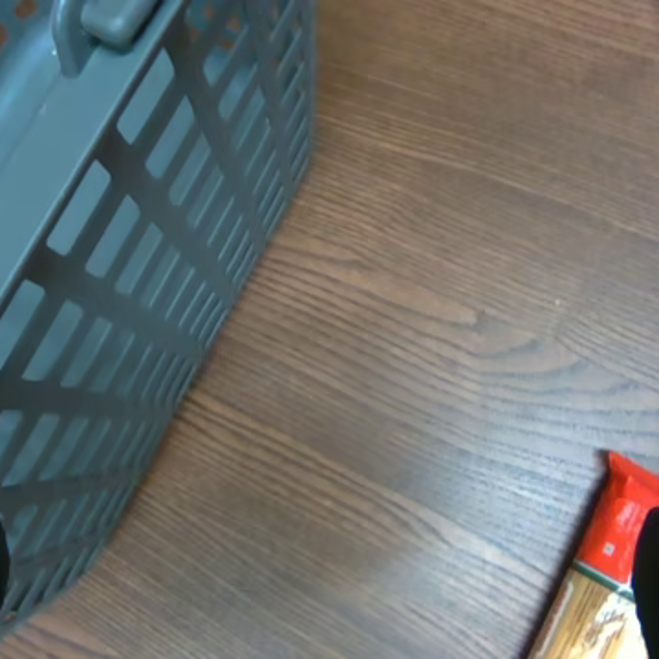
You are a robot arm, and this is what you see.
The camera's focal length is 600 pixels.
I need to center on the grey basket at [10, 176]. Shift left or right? Left.
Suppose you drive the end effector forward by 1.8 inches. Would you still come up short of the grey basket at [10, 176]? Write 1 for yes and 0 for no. 1
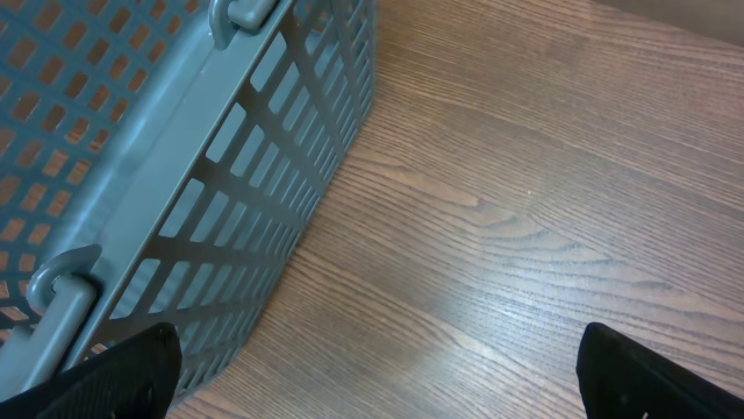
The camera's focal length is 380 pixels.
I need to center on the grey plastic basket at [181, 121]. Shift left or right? Left.
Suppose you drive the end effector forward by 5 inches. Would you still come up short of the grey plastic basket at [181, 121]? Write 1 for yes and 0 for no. 0
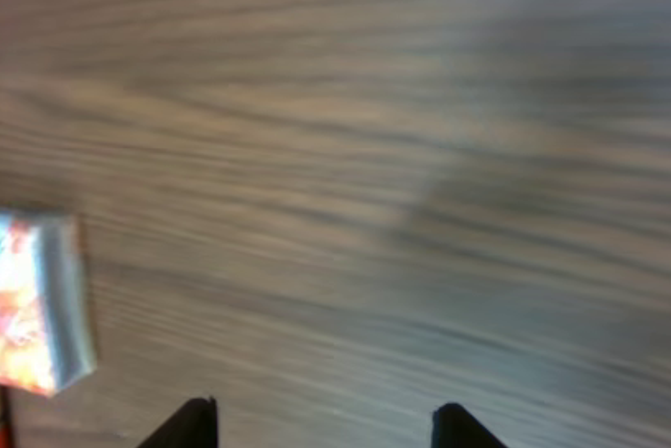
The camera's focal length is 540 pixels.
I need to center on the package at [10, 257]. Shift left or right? Left.
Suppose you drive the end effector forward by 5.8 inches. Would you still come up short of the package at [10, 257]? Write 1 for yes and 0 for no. 0
